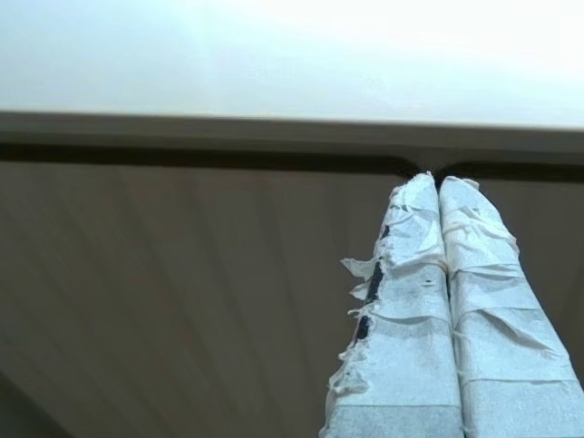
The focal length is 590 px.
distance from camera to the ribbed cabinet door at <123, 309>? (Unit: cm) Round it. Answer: 45 cm from the camera.
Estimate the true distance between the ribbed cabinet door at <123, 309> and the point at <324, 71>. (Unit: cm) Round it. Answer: That's roughly 24 cm.
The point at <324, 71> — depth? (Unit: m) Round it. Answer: Approximately 0.34 m.
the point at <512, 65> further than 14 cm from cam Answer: Yes
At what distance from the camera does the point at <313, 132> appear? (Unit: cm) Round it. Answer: 31 cm or so.
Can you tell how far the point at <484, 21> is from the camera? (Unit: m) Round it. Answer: 0.36 m.
